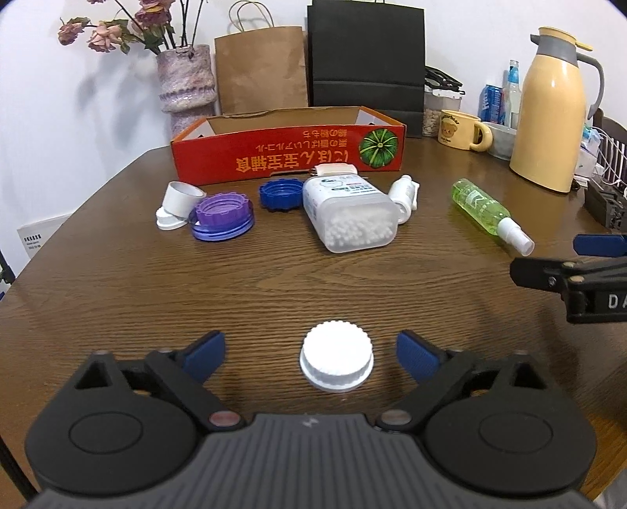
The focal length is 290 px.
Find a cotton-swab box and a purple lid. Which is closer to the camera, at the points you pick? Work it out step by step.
Cotton-swab box: at (348, 215), depth ≈ 22.6 cm
Purple lid: at (221, 215), depth ≈ 25.7 cm
Comparison: 22.6 < 25.7
Closer to the camera: cotton-swab box
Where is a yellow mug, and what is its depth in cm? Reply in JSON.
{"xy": [463, 129], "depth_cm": 52.1}
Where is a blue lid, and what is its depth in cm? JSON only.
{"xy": [280, 193], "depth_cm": 29.3}
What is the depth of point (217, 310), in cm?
19.4
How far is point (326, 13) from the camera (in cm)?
44.0
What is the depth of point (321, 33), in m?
0.466
